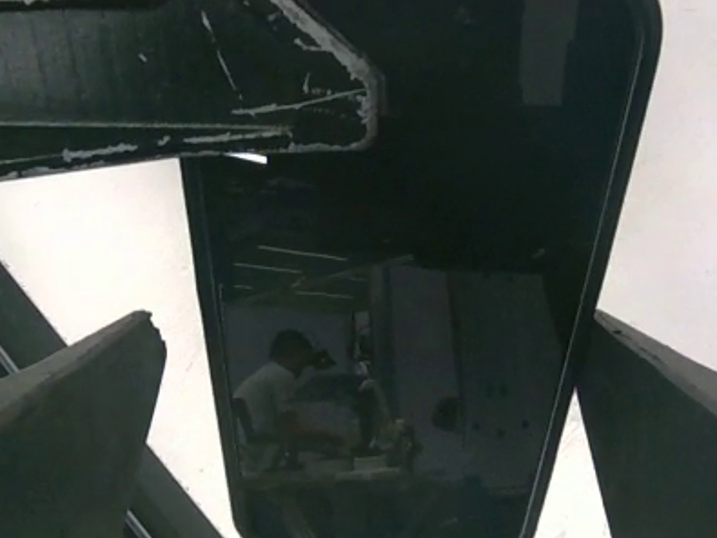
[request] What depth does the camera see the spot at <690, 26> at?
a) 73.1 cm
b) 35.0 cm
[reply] b
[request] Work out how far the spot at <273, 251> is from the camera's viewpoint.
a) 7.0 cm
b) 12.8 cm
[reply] b
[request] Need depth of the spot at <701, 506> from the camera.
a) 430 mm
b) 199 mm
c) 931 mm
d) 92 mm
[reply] d
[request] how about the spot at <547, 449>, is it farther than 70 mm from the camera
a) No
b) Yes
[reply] b
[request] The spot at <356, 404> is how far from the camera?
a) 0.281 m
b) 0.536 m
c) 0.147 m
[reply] c
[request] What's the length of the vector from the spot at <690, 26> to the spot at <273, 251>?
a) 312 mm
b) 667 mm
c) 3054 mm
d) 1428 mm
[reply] a
